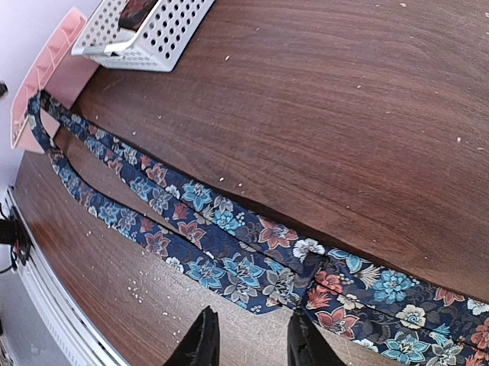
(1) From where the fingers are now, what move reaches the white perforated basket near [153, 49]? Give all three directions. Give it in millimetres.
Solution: 119 mm to the left, 126 mm up and 258 mm forward, relative to the hand.
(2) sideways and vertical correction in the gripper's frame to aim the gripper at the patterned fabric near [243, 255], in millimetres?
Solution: The sideways and vertical offset from the gripper's axis to the patterned fabric near [243, 255] is 6 mm to the left and 63 mm down.
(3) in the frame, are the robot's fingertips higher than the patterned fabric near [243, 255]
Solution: No.
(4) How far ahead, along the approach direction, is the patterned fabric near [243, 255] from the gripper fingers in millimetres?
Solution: Roughly 116 mm ahead of the tips.
